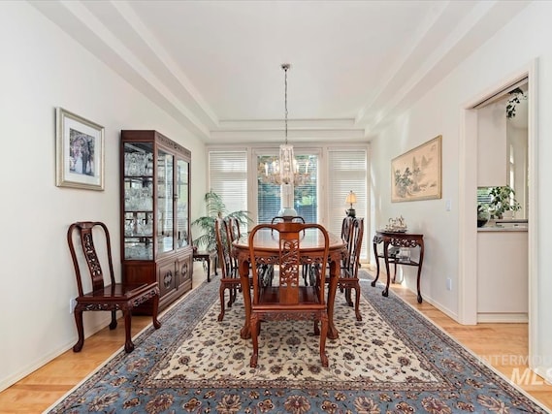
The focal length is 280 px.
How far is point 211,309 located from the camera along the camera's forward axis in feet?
10.5

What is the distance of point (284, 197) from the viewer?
6.08 m

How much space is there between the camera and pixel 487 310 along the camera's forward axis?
274 cm

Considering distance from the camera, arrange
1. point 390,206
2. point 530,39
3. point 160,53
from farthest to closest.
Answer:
point 390,206
point 160,53
point 530,39

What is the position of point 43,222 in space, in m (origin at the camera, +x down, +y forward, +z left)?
(0.12, 2.19, 1.73)

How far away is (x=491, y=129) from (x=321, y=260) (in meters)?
2.31

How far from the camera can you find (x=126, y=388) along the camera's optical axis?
1824mm

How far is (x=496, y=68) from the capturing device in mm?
2307

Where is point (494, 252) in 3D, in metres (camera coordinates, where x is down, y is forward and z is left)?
(0.45, 2.73, -2.18)

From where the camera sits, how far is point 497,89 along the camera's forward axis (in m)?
2.29

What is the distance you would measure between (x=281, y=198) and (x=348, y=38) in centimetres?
370

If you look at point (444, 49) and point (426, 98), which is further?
point (426, 98)

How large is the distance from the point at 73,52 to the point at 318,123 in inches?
156

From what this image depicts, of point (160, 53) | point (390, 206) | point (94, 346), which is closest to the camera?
point (94, 346)

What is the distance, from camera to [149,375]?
76.9 inches

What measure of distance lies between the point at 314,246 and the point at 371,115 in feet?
11.0

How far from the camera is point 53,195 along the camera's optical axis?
89.9 inches

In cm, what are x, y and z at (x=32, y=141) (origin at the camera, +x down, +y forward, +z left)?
(-48, 211, 175)

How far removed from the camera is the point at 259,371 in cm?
196

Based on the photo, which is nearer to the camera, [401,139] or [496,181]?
[496,181]

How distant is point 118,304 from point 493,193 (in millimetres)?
3982

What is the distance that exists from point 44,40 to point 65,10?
295 millimetres

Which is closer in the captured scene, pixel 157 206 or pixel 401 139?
pixel 157 206
